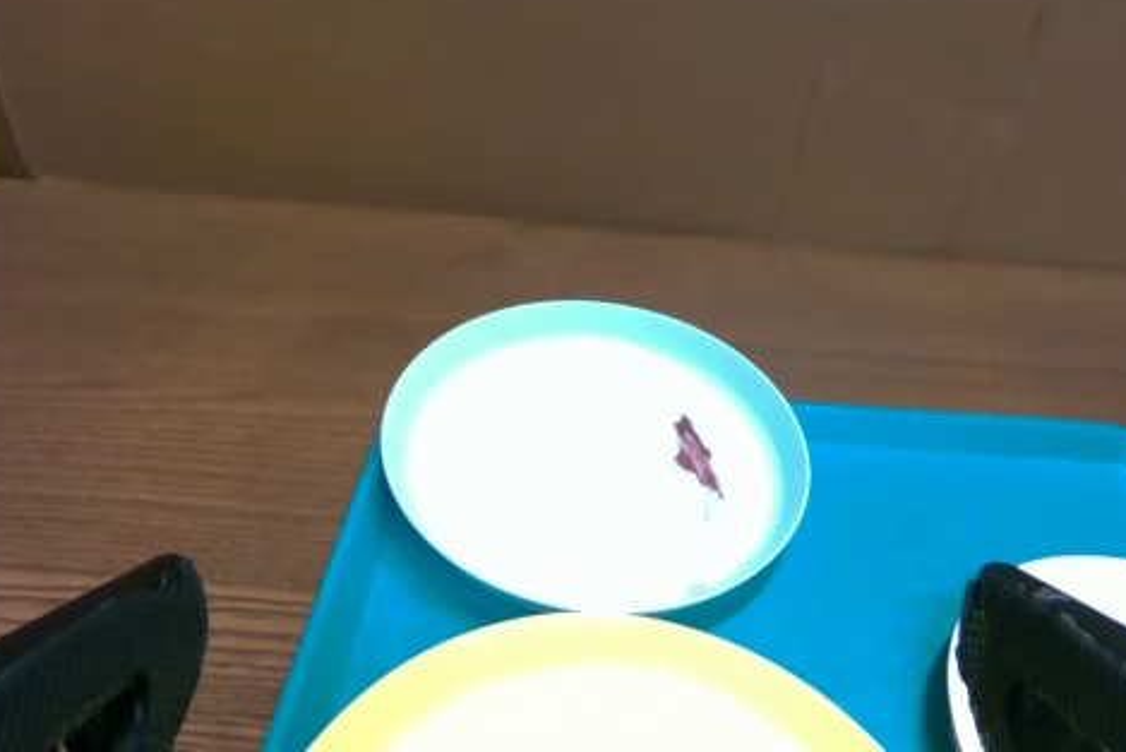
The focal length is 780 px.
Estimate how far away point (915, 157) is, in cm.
58.8
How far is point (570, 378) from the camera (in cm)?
39.5
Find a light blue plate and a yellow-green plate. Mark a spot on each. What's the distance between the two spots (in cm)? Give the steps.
Light blue plate: pixel (591, 452), depth ≈ 36.1 cm
Yellow-green plate: pixel (591, 693), depth ≈ 25.5 cm
Gap across the image ≈ 6.1 cm
Depth gap = 36.1 - 25.5 = 10.6 cm
Distance = √(gap across the image² + depth gap²) = √(6.1² + 10.6²) = 12.2 cm
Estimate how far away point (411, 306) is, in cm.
48.5
